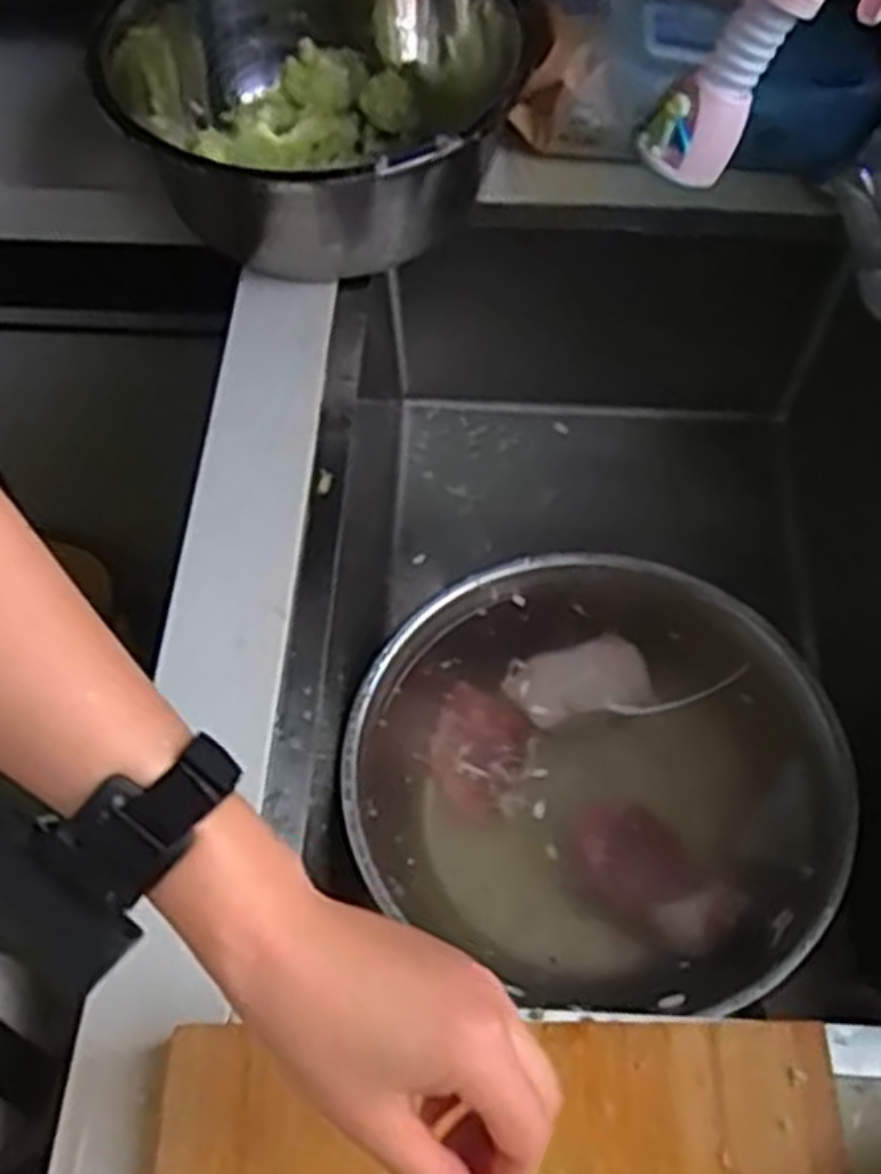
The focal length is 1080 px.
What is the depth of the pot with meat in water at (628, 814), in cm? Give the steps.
Edge pixels: (336, 784), (857, 784)
Physical size ≈ 34.2 cm
Size in the image = 857 − 336 = 521 px
Depth = focal length × physical size ÷ size in the image = 1080 × 34.2 ÷ 521 = 70.9 cm
